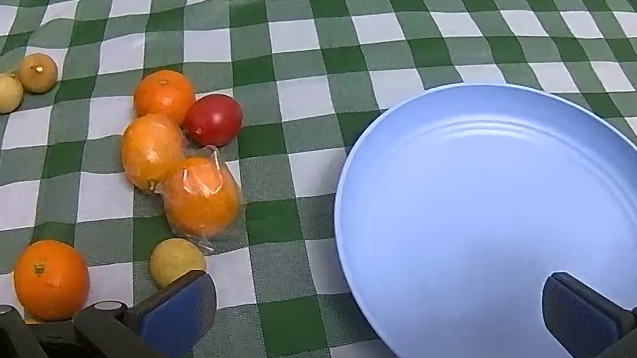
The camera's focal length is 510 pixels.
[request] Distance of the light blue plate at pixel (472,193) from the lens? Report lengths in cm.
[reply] Around 27.4cm.
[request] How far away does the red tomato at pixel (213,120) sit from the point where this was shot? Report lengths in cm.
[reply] Around 26.7cm.
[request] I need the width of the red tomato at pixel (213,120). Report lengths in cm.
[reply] Around 3.2cm.
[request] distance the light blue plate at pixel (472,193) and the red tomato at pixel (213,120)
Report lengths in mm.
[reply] Around 148mm.
